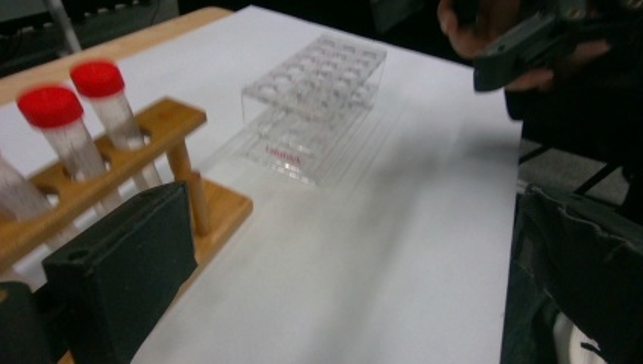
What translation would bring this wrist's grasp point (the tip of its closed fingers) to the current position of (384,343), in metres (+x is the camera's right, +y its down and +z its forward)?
(0.030, 0.094, 0.094)

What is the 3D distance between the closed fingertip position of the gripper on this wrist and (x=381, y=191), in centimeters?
19.6

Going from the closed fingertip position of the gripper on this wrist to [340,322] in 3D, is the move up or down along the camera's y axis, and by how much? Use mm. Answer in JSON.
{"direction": "down", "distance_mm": 84}

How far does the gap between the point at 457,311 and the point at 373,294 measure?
0.191 ft

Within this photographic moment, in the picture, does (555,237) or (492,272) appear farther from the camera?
(492,272)

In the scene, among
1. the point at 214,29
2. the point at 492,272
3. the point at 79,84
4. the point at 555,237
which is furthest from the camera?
the point at 214,29

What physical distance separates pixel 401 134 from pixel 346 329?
0.23m

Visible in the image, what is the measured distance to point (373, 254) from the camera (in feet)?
0.84

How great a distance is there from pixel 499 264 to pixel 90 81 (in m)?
0.29

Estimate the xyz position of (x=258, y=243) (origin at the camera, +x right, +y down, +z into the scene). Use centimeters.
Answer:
(-4.8, 4.7, 25.3)

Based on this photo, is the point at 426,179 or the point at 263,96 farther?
the point at 426,179

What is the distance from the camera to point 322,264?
0.800 ft

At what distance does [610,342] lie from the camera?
0.06 metres

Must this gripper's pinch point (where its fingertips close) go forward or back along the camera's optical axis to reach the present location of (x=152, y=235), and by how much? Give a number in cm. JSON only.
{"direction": "back", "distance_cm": 4.4}

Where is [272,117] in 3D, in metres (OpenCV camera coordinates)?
(-0.047, -0.061, 0.311)

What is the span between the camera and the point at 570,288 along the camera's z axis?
7.2cm

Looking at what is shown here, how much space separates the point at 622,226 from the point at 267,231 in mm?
223

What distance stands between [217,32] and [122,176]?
16.58 inches

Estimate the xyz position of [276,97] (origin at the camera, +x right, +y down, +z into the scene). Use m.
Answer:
(-0.037, -0.070, 0.272)

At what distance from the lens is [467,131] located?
389mm

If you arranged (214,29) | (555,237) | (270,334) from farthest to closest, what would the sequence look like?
1. (214,29)
2. (270,334)
3. (555,237)

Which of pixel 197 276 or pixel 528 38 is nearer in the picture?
pixel 528 38

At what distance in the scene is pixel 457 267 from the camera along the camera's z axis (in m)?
0.25

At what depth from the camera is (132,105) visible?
36.3 centimetres

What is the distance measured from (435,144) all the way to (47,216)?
336 millimetres

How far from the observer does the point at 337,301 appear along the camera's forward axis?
225mm

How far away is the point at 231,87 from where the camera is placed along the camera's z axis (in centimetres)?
40.9
